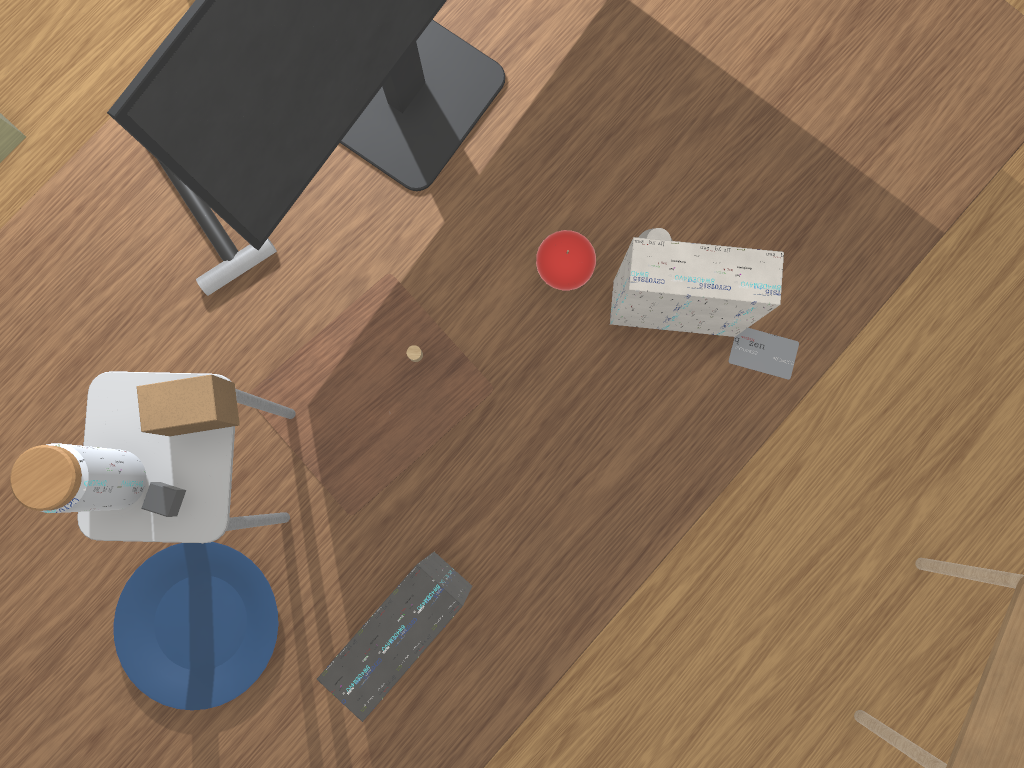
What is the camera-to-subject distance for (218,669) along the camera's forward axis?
113.1 cm

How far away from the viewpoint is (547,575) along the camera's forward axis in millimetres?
1148

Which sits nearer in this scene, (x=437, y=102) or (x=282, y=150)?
(x=282, y=150)

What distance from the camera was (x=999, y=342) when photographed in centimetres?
211.3

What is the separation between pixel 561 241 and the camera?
1130 millimetres

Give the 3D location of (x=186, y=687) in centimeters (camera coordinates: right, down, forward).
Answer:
(-41.8, 39.0, 112.2)

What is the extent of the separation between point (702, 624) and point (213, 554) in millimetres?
1272

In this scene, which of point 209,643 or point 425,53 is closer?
point 209,643

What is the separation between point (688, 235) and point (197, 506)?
724 millimetres

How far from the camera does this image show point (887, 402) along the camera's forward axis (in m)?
2.098

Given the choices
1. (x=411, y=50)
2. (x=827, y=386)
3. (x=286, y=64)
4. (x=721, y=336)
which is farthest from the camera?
(x=827, y=386)

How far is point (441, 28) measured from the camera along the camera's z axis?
1.230m

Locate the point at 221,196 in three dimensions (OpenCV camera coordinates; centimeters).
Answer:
(-29.7, -19.2, 89.4)

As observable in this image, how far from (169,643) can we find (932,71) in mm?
1299

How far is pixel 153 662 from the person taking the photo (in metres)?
1.129

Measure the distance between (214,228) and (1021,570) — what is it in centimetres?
192.9

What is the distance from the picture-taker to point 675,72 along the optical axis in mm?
1230
